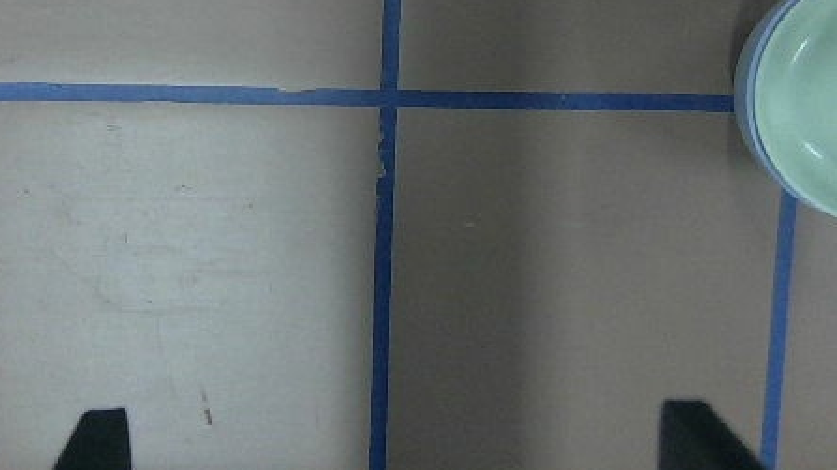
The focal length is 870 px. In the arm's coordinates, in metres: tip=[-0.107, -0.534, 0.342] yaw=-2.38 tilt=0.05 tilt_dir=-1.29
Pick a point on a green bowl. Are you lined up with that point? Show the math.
Green bowl: at (826, 70)
Spot straight below the gripper: (333, 172)
Offset right in the picture ~ 0.282 m
Offset up in the picture ~ 0.053 m
Picture right, in the arm's axes = (cos(yaw), sin(yaw)) = (cos(-2.38), sin(-2.38)) = (-0.724, -0.690)
Picture up, in the arm's axes = (-sin(yaw), cos(yaw)) = (0.690, -0.724)
Move = offset right * picture right + offset up * picture up = 0.282 * (-0.724, -0.690) + 0.053 * (0.690, -0.724) = (-0.168, -0.233) m
New position = tip + move = (-0.107, -0.534) + (-0.168, -0.233) = (-0.275, -0.767) m
Length of the move = sqrt((-0.168)**2 + (-0.233)**2) = 0.287 m
Lined up (within 0.02 m)? 0.287 >= 0.02, so no
